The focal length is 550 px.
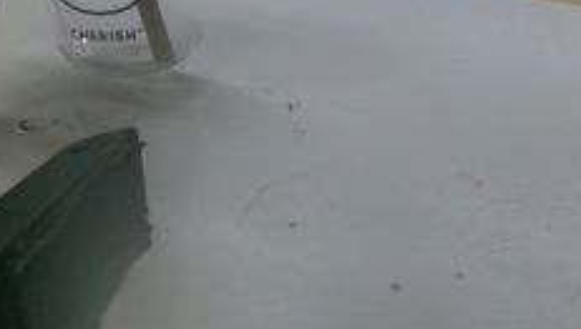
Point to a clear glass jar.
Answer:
[116,3]

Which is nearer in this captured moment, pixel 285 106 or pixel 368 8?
pixel 285 106

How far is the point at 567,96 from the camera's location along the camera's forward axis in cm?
27.4

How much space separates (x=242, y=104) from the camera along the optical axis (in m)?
0.283

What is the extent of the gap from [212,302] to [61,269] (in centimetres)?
11.3

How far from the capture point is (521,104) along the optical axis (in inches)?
10.62

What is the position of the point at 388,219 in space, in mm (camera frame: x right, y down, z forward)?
(37, 21, 207)

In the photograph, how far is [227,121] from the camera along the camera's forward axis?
270 mm

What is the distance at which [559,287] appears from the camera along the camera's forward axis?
0.573 ft

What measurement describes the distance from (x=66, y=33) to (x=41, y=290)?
0.709 ft

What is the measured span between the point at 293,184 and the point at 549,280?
102 mm

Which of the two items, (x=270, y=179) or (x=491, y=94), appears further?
(x=491, y=94)

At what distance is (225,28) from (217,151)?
14.4cm

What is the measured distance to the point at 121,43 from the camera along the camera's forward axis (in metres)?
0.256

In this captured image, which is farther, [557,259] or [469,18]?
[469,18]

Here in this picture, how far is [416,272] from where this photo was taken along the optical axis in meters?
0.184

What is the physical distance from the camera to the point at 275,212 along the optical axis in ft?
0.704

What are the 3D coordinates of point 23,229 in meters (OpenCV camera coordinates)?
(-0.031, 0.007, 0.067)
